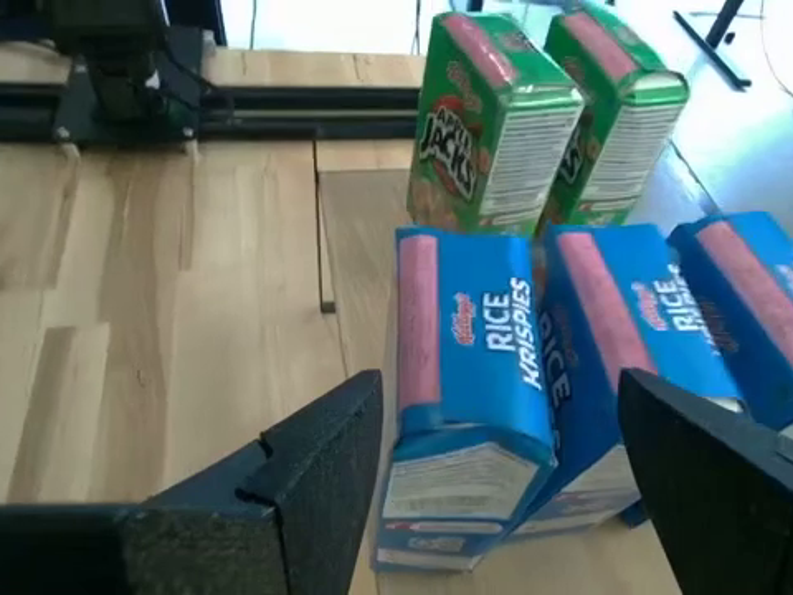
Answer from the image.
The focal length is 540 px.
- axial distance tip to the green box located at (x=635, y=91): 15.3 centimeters
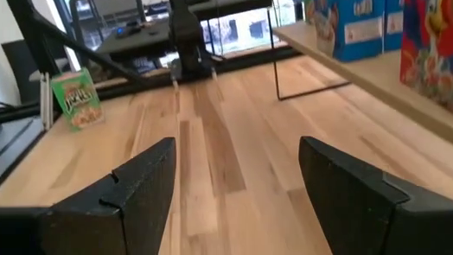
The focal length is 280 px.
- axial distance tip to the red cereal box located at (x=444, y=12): 8.1 centimeters
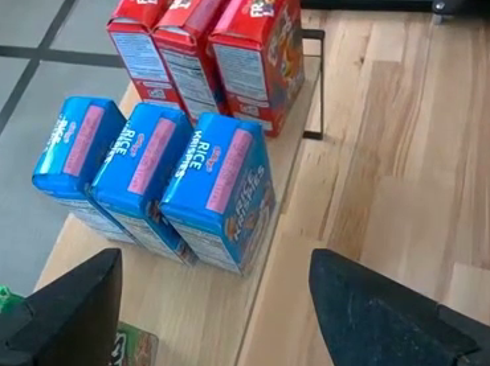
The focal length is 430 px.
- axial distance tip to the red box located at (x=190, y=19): 24.0 centimeters
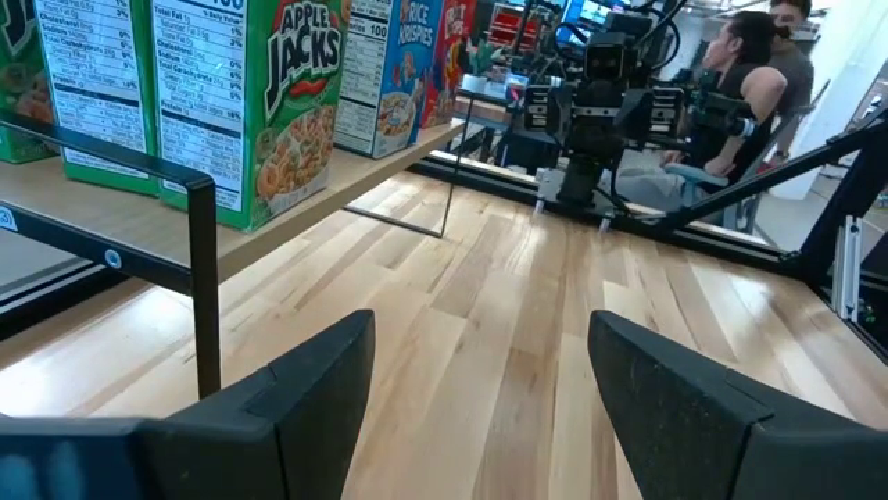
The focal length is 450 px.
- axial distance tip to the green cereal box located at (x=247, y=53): 6.9 centimeters
